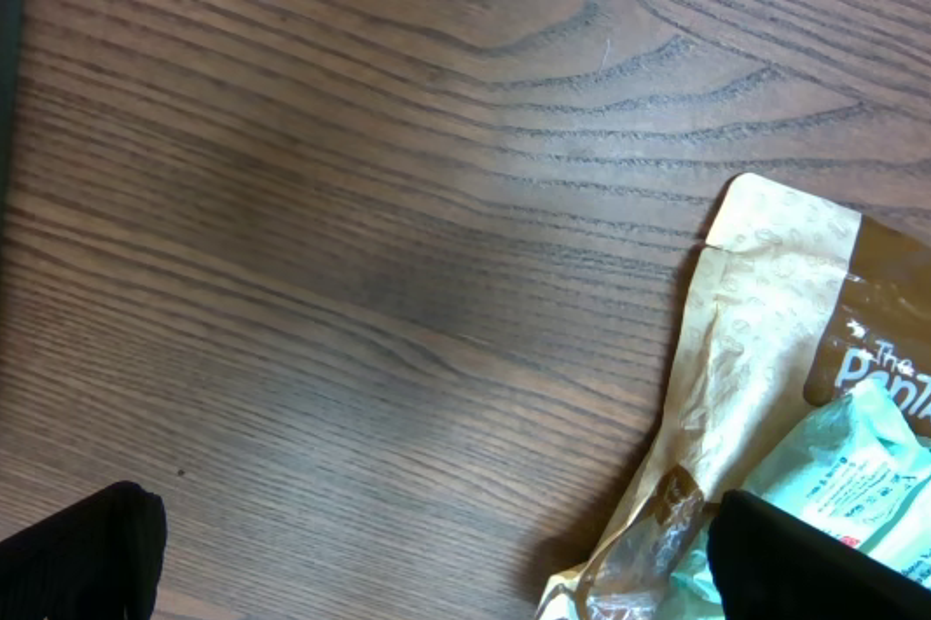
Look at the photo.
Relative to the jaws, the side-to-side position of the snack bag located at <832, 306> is 13.6 cm right.
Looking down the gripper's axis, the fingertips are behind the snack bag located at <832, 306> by 10.0 cm.
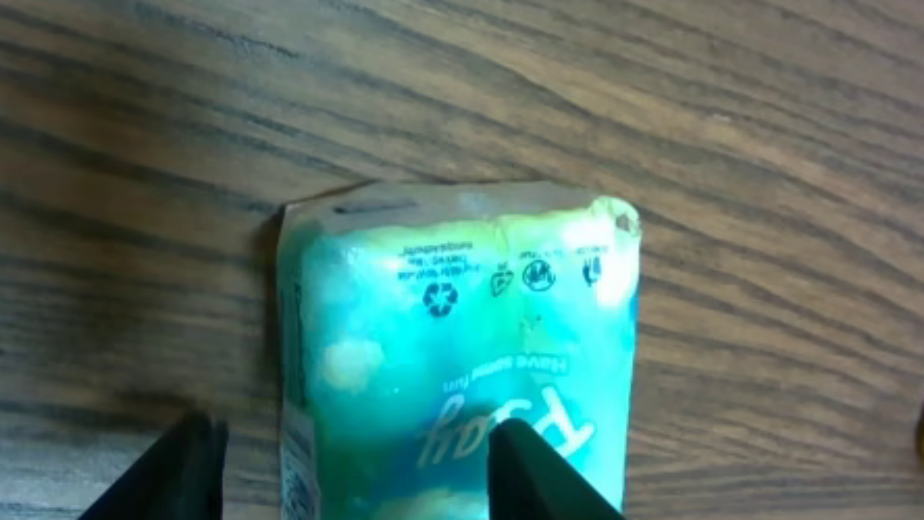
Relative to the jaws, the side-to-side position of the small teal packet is 1.1 cm right.
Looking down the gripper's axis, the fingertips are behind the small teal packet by 0.6 cm.
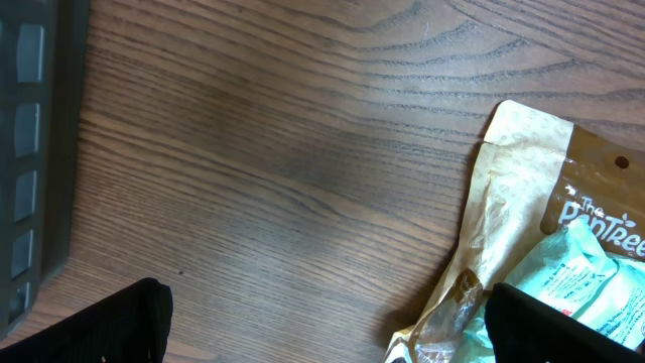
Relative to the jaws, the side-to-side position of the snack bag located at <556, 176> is 13.6 cm right.
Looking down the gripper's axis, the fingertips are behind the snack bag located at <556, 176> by 10.0 cm.
